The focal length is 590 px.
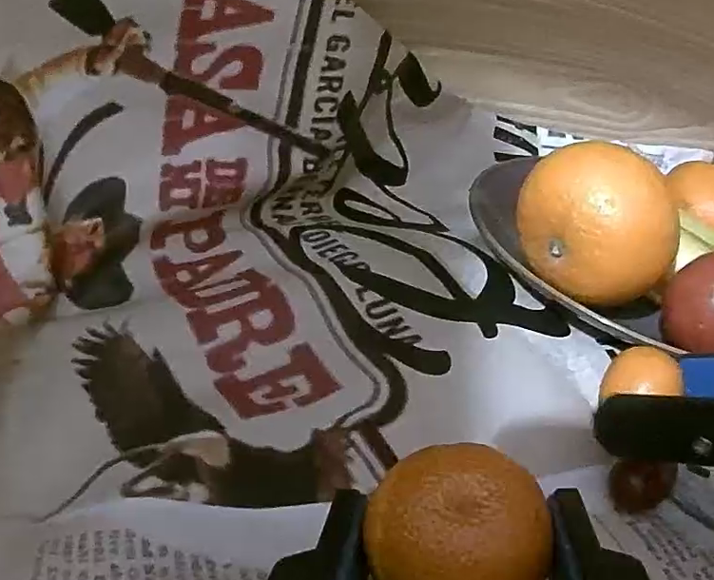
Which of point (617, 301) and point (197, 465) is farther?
point (617, 301)

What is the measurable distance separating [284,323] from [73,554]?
114 millimetres

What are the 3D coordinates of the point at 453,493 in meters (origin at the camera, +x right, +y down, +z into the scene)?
(0.016, 0.036, 0.097)

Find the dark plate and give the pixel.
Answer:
(506, 230)

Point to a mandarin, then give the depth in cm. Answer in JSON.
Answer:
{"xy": [457, 533], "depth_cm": 9.2}

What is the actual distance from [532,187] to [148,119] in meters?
0.16

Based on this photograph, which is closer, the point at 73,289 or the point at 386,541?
the point at 386,541

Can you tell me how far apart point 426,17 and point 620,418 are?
289 mm

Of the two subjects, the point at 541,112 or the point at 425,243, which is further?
the point at 541,112

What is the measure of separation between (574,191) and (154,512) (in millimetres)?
169

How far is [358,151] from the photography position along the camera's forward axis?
29.9 centimetres

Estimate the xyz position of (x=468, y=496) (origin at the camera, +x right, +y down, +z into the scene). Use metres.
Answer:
(0.019, 0.036, 0.096)

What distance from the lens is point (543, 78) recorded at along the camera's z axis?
0.38 meters

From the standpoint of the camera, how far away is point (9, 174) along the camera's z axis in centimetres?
19.3

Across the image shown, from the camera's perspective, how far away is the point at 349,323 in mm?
218

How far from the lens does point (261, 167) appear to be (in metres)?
0.25

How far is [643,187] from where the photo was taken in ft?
0.63

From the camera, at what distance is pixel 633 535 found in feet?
0.49

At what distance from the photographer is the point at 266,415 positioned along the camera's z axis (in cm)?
17.7
